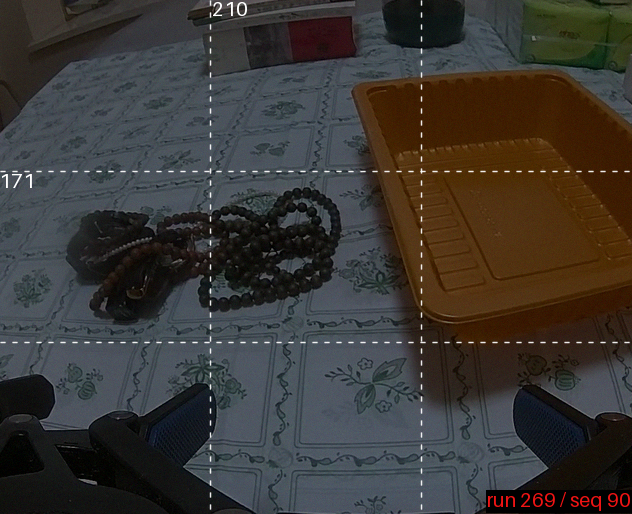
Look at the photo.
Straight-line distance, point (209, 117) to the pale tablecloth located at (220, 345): 12.8 inches.
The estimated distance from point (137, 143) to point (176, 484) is 19.7 inches.
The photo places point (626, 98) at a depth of 16.9 inches.
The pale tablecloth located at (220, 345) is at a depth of 10.8 inches.
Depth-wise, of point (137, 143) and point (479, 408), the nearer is point (479, 408).
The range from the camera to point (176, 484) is 2.6 inches.
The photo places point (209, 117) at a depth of 20.0 inches.
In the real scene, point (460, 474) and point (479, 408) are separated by 1.5 inches, point to point.
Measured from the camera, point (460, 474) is 7.7 inches away.
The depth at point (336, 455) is 8.4 inches.
